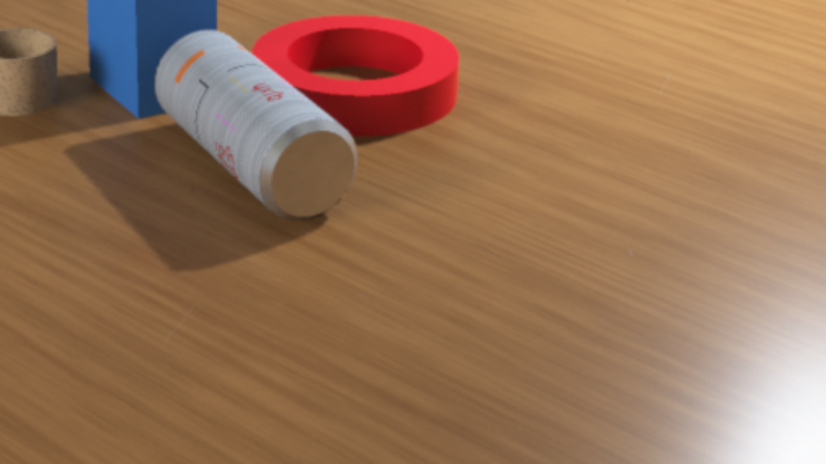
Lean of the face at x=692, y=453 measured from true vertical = 90 deg
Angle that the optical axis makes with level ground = 28 deg
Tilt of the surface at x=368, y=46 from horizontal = 90 deg
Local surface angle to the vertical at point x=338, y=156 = 0 deg
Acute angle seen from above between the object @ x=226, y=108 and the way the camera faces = 32 deg
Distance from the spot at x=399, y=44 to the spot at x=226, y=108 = 7 inches
